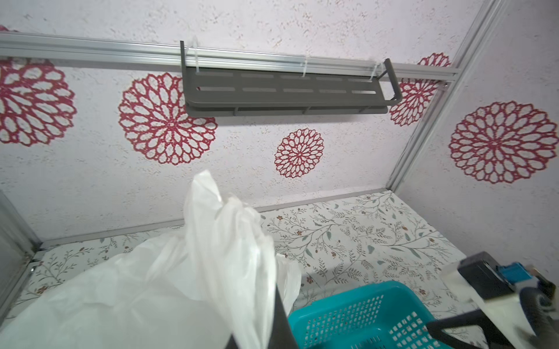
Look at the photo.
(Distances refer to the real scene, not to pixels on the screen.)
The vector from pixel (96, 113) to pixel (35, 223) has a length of 33.8 cm.
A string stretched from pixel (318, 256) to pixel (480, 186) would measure 52.7 cm.
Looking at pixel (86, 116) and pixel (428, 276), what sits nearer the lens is pixel (86, 116).
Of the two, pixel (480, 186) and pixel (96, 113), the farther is pixel (480, 186).
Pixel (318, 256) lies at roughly 53.4 cm from the camera.
